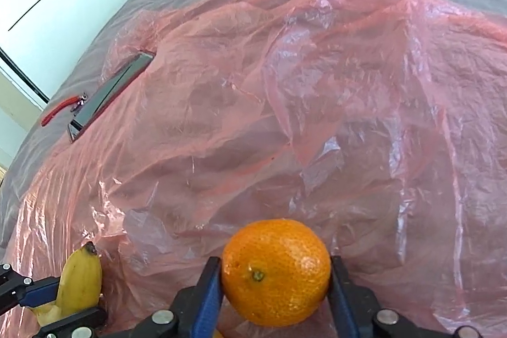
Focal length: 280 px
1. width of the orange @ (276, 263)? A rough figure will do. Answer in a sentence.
The orange @ (276, 263) has a width of 4 cm.
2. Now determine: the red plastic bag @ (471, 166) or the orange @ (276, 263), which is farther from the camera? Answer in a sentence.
Of the red plastic bag @ (471, 166) and the orange @ (276, 263), the camera is farther from the red plastic bag.
